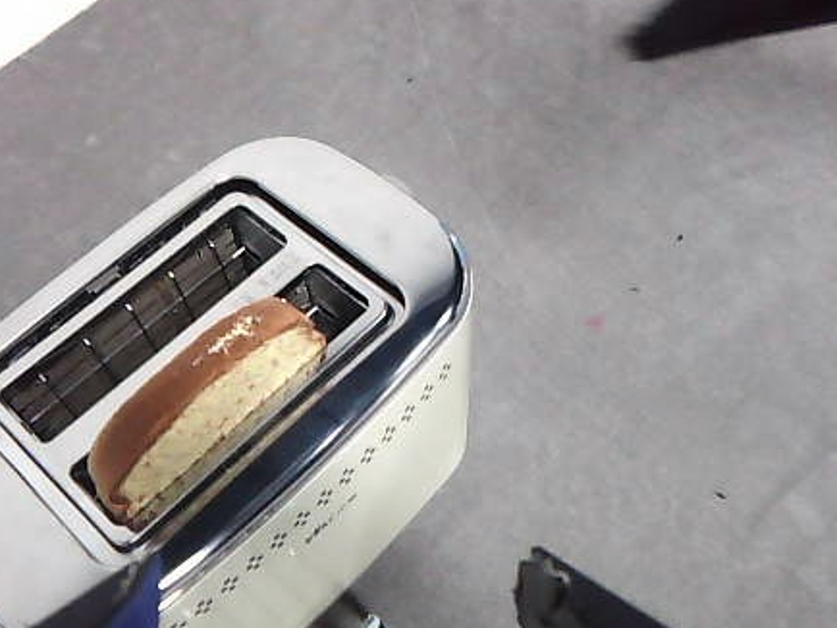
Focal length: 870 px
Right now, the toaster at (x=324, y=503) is 10 in from the gripper tips.
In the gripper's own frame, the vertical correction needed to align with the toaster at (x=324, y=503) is 4 in down.
